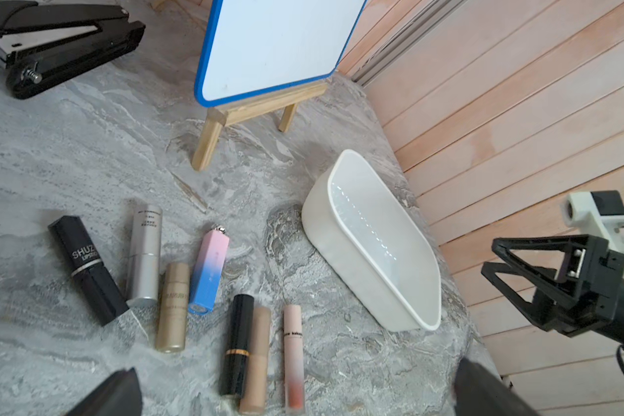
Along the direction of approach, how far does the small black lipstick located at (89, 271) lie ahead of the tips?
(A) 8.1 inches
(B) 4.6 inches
B
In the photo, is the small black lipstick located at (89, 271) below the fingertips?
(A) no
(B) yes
A
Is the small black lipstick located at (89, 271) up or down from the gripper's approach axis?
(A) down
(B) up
A
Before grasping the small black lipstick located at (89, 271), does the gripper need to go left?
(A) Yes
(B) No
A
